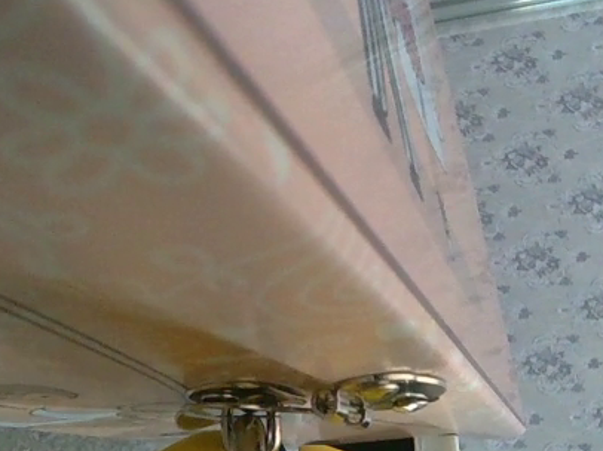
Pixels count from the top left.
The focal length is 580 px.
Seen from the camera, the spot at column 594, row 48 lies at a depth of 68.7 cm.
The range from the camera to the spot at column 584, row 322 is 65.1 cm.
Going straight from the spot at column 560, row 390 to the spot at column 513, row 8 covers 43.5 cm.
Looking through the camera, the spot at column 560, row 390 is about 64.5 cm away.
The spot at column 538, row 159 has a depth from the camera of 68.4 cm.
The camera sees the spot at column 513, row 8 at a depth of 69.6 cm.
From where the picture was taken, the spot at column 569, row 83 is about 68.8 cm away.
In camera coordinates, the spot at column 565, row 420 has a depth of 64.1 cm.
